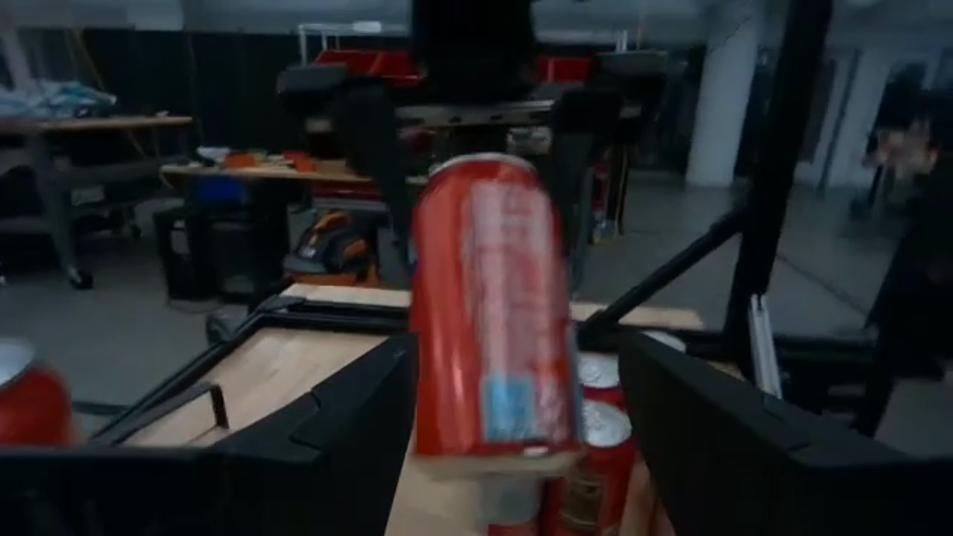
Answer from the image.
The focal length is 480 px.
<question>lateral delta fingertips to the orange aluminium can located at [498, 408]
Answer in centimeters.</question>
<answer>Left by 0.4cm.</answer>
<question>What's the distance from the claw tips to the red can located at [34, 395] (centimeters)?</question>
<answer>About 16.0cm.</answer>
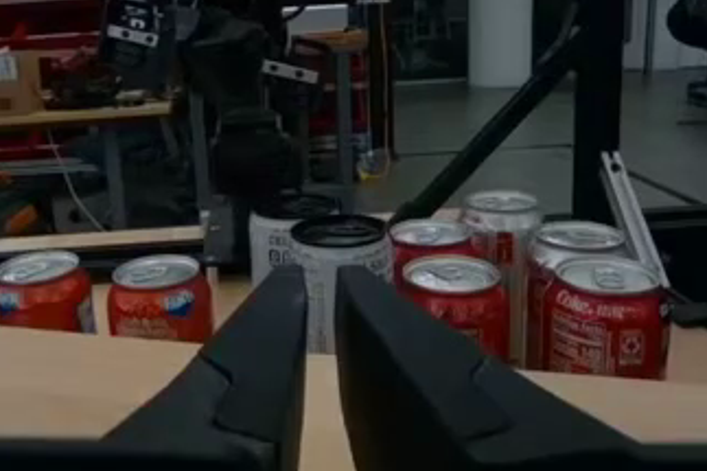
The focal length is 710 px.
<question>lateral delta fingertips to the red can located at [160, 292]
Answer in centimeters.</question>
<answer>Left by 7.1cm.</answer>
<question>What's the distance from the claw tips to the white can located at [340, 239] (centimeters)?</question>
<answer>About 28.1cm.</answer>
